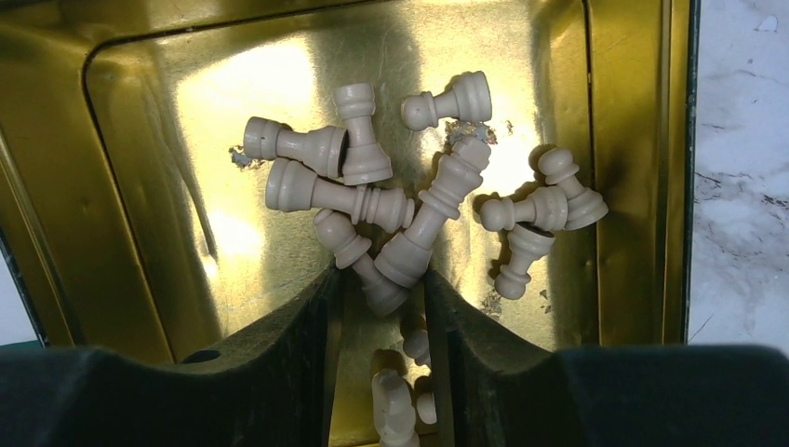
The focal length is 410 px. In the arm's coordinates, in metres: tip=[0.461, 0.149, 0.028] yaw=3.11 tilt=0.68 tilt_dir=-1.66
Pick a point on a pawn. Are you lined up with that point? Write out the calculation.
Pawn: pixel (464, 104)
Spot straight below the gripper: (382, 277)
Gap right in the image ~ 0.027 m
Gap up in the image ~ 0.060 m
Image right, in the arm's axes = (cos(yaw), sin(yaw)) = (cos(3.11), sin(3.11)) = (-1.000, 0.032)
Image up, in the arm's axes = (-sin(yaw), cos(yaw)) = (-0.032, -1.000)
Move = gap right * image right + gap up * image up = 0.027 * (-1.000, 0.032) + 0.060 * (-0.032, -1.000) = (-0.029, -0.059) m
Goal = tip + move = (0.461, 0.149) + (-0.029, -0.059) = (0.432, 0.090) m
Length of the move = sqrt((-0.029)**2 + (-0.059)**2) = 0.066 m
Lined up (within 0.02 m)? 0.066 >= 0.02, so no
